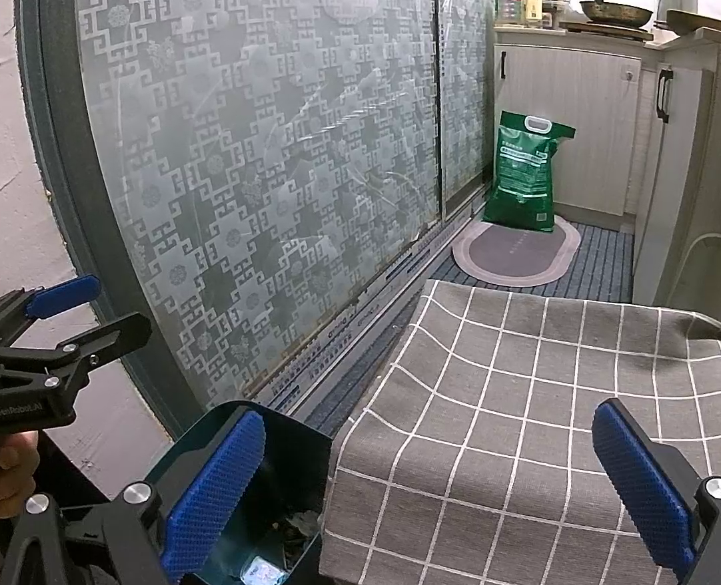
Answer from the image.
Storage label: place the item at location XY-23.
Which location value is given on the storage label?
XY-23
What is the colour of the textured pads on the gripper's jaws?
The textured pads on the gripper's jaws are blue.
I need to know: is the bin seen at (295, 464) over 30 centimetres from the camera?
Yes.
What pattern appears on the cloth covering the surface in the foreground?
The cloth bears a grid of white lines.
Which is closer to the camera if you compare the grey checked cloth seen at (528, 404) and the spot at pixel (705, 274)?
The grey checked cloth seen at (528, 404).
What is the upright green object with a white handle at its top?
It is a large green bag with a carrying handle.
